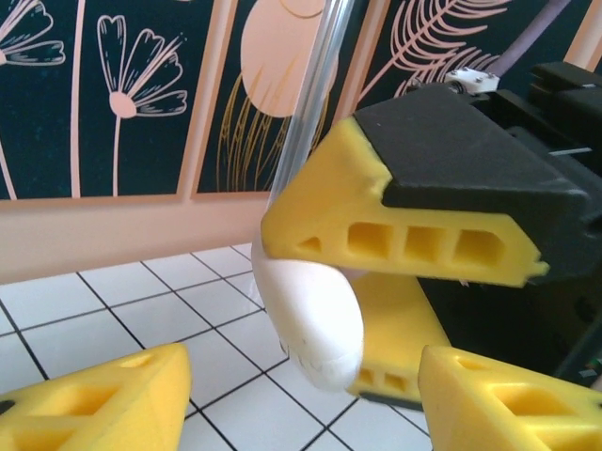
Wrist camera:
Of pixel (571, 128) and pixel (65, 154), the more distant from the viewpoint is pixel (65, 154).
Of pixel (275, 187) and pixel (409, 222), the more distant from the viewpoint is pixel (275, 187).
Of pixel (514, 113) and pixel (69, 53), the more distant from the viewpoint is pixel (69, 53).
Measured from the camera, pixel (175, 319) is 0.509 meters away.
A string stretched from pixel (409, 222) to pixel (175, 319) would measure 0.488 meters.
